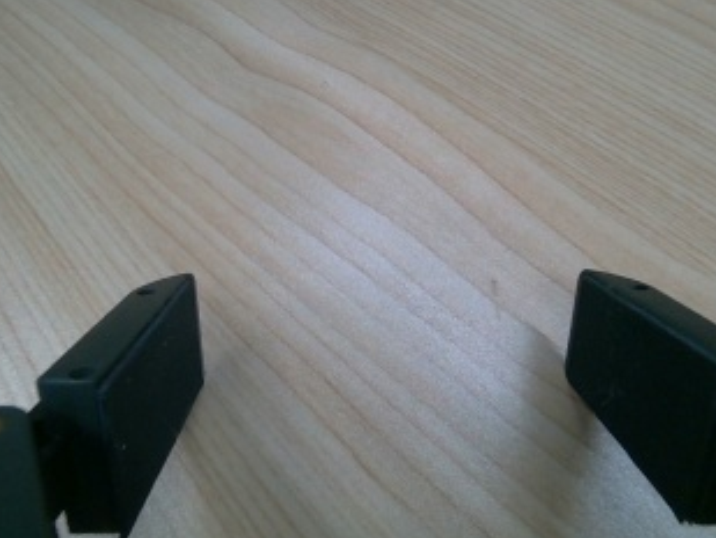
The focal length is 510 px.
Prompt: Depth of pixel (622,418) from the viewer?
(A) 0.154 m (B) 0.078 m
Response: (B)

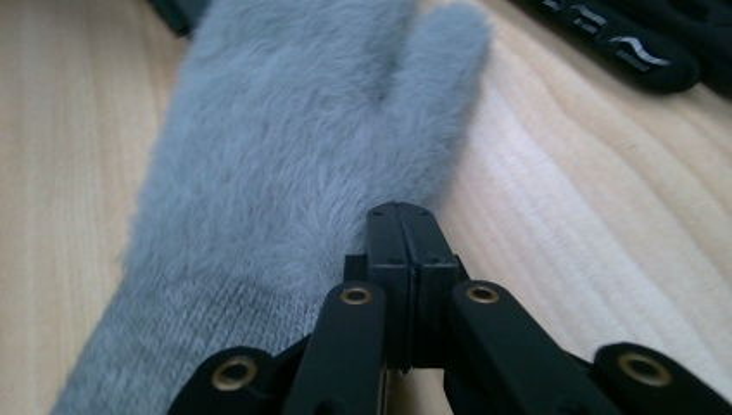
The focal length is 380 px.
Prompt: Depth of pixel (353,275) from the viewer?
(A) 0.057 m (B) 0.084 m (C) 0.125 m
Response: (B)

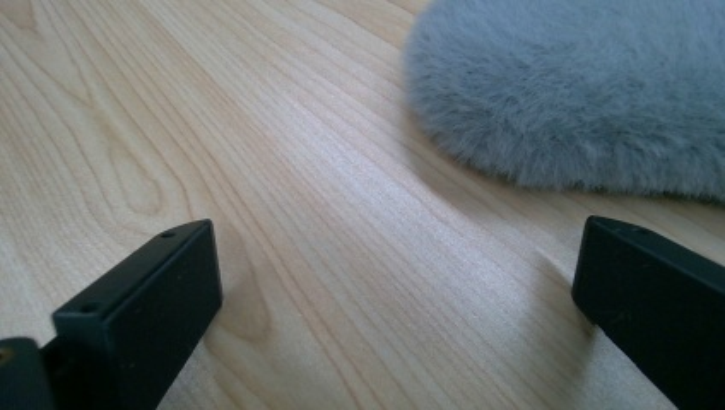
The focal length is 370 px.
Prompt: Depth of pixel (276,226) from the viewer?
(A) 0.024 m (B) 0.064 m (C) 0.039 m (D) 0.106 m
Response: (D)

